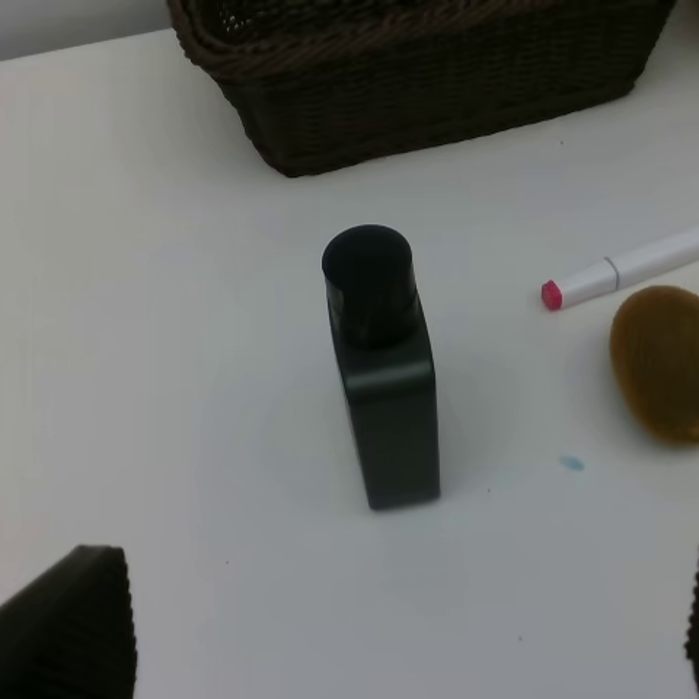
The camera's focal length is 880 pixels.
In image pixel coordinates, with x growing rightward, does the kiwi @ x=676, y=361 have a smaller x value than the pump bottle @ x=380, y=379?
no
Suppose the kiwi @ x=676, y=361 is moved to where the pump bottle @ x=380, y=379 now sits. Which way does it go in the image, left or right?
left
